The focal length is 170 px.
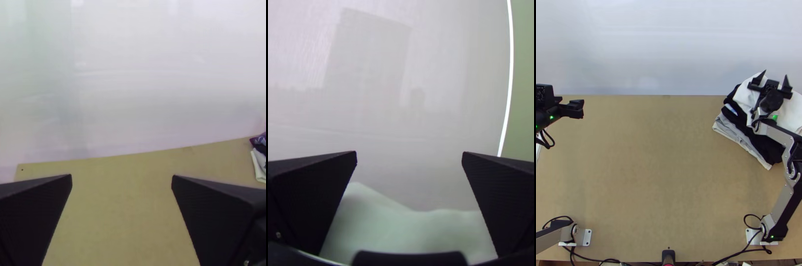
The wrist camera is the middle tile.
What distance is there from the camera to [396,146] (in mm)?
360

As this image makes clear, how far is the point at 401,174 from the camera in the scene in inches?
14.85

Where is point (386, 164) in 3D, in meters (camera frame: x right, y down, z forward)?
(-0.031, 0.067, 0.357)

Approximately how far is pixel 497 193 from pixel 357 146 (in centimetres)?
29.0

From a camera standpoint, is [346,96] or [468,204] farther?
[468,204]

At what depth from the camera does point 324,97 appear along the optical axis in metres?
0.281

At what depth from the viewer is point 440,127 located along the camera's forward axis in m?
0.399

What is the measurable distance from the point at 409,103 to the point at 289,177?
0.318 metres

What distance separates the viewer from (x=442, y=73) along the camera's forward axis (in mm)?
369

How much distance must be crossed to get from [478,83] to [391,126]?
0.914ft

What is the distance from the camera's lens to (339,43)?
0.878ft

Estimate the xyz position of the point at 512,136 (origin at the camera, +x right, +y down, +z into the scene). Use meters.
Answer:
(0.405, 0.025, 0.526)

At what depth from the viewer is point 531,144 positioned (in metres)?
0.479

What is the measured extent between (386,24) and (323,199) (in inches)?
13.19

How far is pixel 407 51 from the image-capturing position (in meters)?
0.324

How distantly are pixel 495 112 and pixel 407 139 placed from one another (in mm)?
322

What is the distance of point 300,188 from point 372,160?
0.290 m

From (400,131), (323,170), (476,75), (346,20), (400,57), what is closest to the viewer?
(323,170)

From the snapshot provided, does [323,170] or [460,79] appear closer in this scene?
[323,170]

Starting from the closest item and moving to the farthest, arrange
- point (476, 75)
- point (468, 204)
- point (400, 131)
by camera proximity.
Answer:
1. point (400, 131)
2. point (476, 75)
3. point (468, 204)

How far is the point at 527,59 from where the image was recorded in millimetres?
443

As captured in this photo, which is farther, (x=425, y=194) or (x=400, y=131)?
(x=425, y=194)

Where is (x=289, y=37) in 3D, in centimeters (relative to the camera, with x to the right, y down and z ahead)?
(-21.2, -16.7, 22.5)
